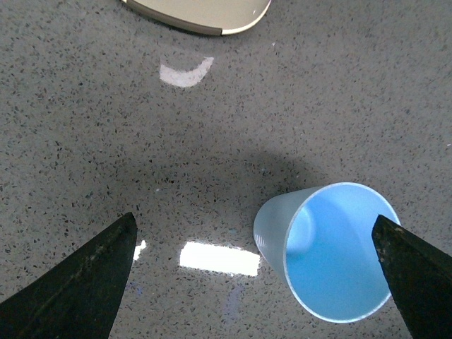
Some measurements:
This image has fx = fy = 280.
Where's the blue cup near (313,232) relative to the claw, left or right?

right

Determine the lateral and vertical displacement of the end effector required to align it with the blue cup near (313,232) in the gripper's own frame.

right: 0.063m, down: 0.094m

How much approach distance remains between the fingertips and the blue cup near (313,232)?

0.100m

